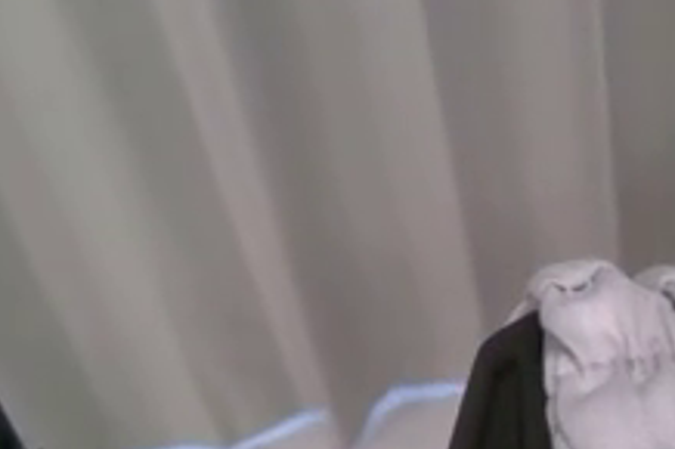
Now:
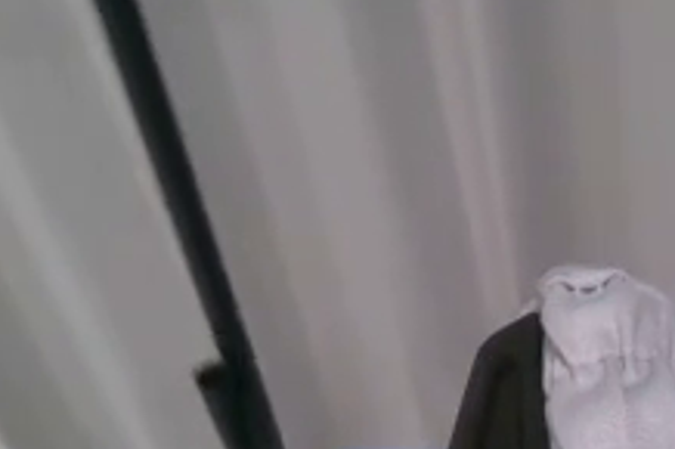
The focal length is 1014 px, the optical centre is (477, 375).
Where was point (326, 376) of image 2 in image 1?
[92, 370]
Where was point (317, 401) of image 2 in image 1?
[86, 398]
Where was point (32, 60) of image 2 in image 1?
out of view
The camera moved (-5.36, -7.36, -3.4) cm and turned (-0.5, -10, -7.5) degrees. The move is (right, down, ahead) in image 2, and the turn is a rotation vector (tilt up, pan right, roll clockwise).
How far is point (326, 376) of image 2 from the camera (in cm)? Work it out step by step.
Match in image 1: (92, 370)
Lens distortion: small
With the camera's turn undone = (92, 370) rotated by (0.5, 10, 7.5) degrees = (287, 325)
Shift in y = 325 - 376 = -51 px
Pixels from centre = 325 - 375 = -50 px
Depth = (focal length × move down - pixels from centre × move ahead) / shift = (1014 × (-7.36) - (-50) × (-3.4)) / (-51) = (-7463.04 - 170) / (-51) = -7633.04 / (-51) = 149.7 cm
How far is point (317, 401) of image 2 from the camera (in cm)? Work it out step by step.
Match in image 1: (86, 398)
Lens distortion: small
With the camera's turn undone = (86, 398) rotated by (0.5, 10, 7.5) degrees = (279, 351)
Shift in y = 351 - 401 = -50 px
Pixels from centre = 351 - 375 = -24 px
Depth = (focal length × move down - pixels from centre × move ahead) / shift = (1014 × (-7.36) - (-24) × (-3.4)) / (-50) = (-7463.04 - 81.6) / (-50) = -7544.64 / (-50) = 150.9 cm
